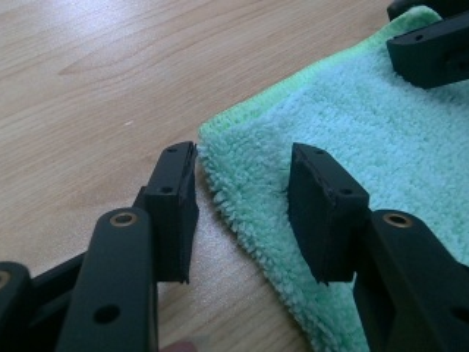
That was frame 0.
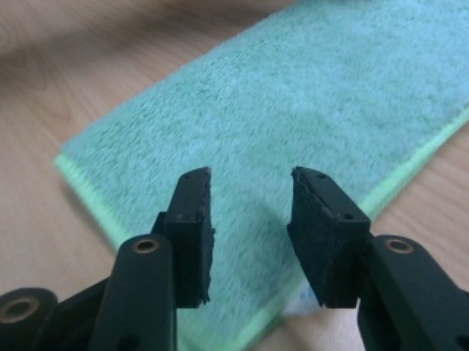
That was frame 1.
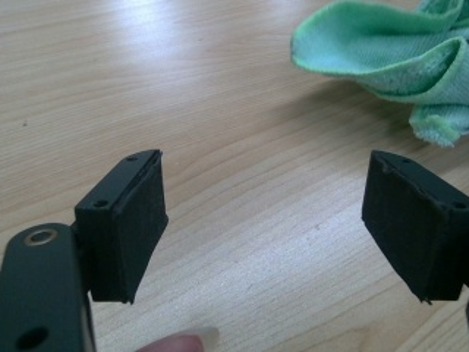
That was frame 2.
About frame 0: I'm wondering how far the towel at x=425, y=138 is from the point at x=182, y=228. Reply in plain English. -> 9.1 cm
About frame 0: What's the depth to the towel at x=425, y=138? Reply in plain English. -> About 11.3 cm.
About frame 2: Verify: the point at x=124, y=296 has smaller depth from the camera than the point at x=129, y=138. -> Yes.
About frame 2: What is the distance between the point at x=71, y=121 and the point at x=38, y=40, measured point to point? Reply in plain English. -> 11.4 cm
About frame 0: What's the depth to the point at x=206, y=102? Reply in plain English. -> That's 12.9 cm.
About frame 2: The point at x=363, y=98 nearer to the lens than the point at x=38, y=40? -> Yes.
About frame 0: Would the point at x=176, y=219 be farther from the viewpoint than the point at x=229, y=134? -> No.
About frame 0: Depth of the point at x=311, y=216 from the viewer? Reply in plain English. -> 8.2 cm, roughly.
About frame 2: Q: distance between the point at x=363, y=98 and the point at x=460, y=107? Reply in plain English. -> Close to 6.5 cm.
